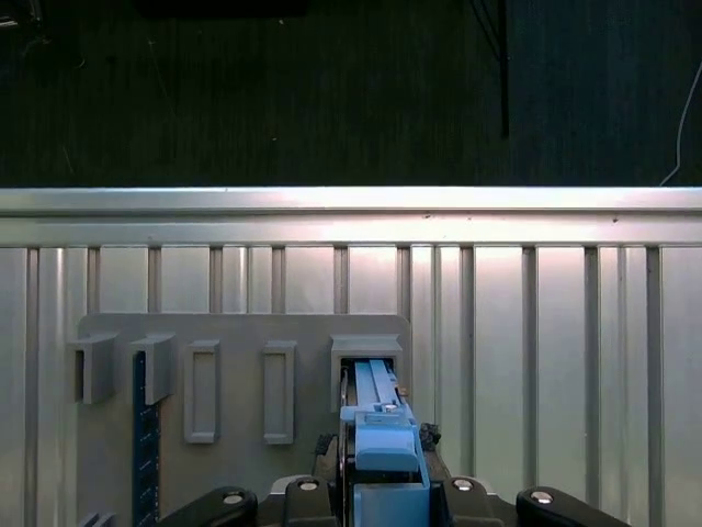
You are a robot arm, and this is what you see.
[request] Given the blue memory stick at (140, 440) and the disk at (375, 422), return the one closer to the camera.
[reply] It looks like the disk is nearer.
[request] Identify the one closer to the camera: the spot at pixel (498, 176) or the spot at pixel (113, 419).
[reply] Looks like the spot at pixel (113, 419).
[request] what depth is the spot at pixel (391, 83) at
[reply] The depth is 106.1 cm.
[request] In terms of distance from the camera, by what margin does the spot at pixel (218, 41) exceed the spot at pixel (372, 201)?
[reply] Estimated 78.2 cm.
